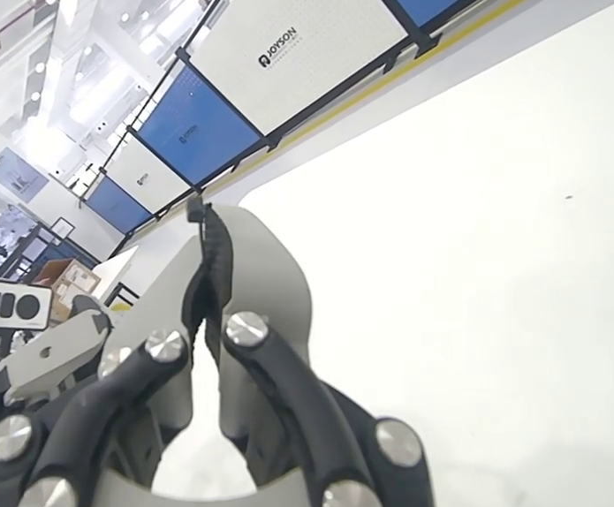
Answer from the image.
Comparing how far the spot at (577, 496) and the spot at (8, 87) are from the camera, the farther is the spot at (8, 87).
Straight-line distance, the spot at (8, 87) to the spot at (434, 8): 7.36 metres.
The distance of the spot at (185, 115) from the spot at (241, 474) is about 3.47 metres.
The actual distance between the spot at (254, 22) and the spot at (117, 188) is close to 2.74 metres.
